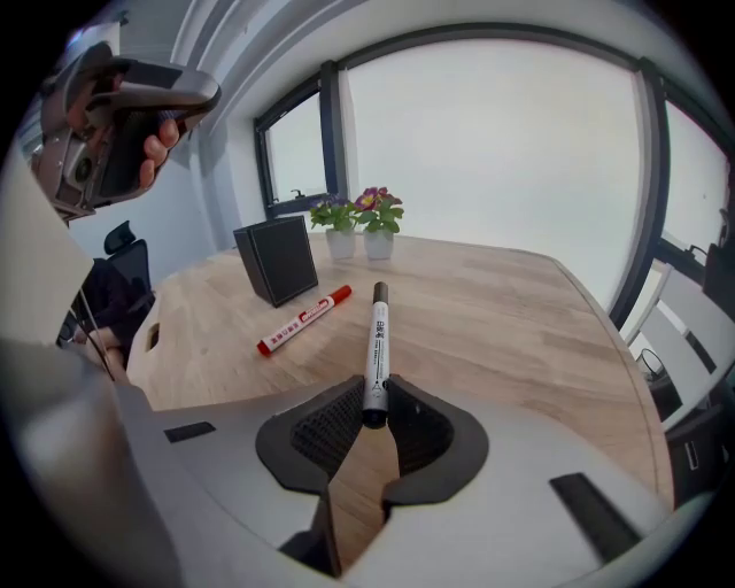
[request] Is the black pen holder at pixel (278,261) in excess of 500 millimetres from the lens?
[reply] no
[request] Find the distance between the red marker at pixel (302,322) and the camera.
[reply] 187 millimetres
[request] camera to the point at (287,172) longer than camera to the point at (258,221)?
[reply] no
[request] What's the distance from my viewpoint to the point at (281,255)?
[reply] 222 millimetres
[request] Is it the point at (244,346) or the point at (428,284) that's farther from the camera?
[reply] the point at (428,284)
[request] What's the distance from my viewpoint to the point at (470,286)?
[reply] 252 millimetres
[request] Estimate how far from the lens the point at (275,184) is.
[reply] 1275 millimetres
